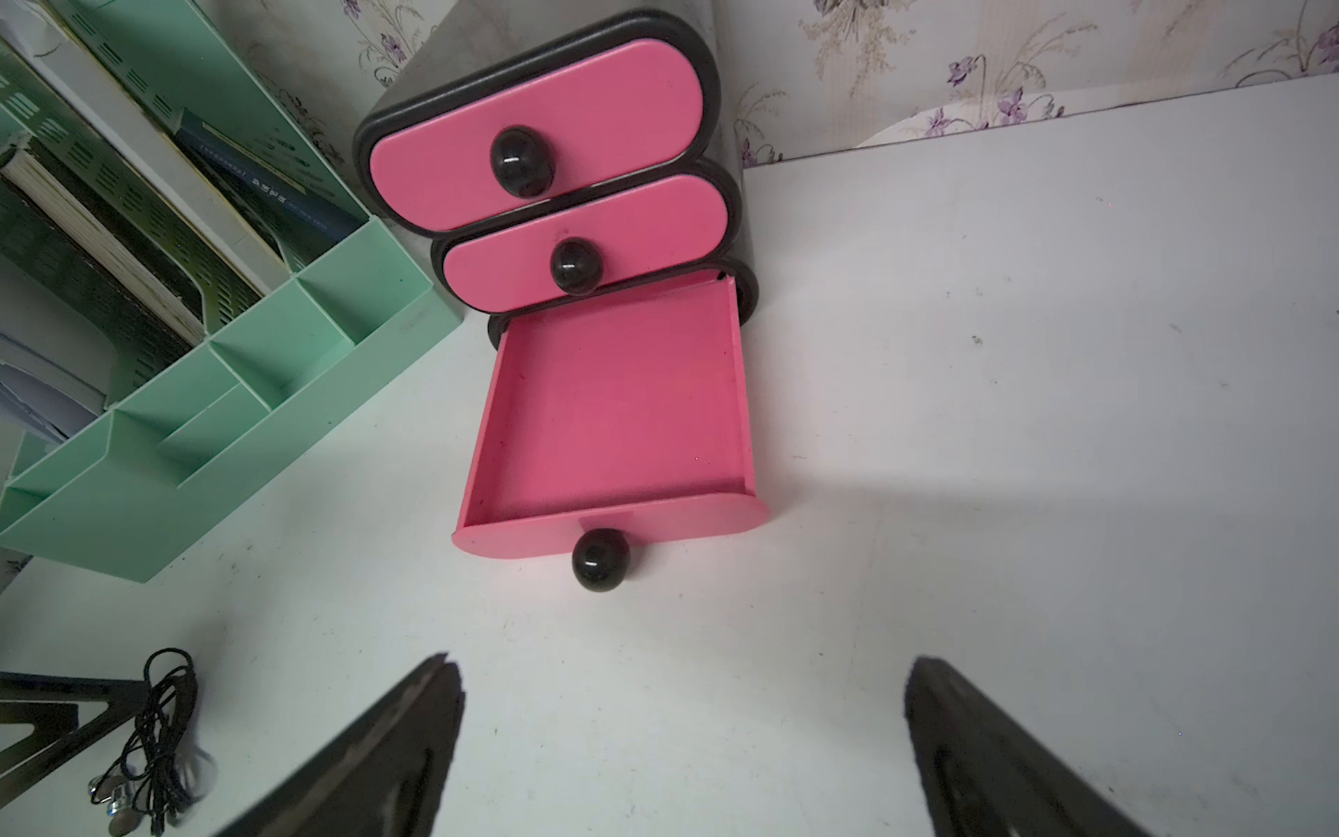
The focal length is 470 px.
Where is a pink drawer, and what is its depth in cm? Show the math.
Pixel: (662, 224)
Endpoints: (448, 287), (738, 201)
Apparent span = sqrt((738 - 448)**2 + (287 - 201)**2) = 302 px
Actual span ~ 18.8 cm
Depth = focal length * actual span / apparent span = 470 * 18.8 / 302 = 29.3 cm
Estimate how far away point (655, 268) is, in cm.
29.2
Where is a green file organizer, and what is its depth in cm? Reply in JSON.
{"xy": [211, 402], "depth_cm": 40.3}
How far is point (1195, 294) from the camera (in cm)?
25.6
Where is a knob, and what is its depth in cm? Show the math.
Pixel: (523, 158)
Endpoints: (491, 167), (552, 156)
Apparent span = sqrt((552 - 491)**2 + (167 - 156)**2) = 62 px
Actual span ~ 2.9 cm
Depth = focal length * actual span / apparent span = 470 * 2.9 / 62 = 22.0 cm
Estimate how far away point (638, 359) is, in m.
0.337
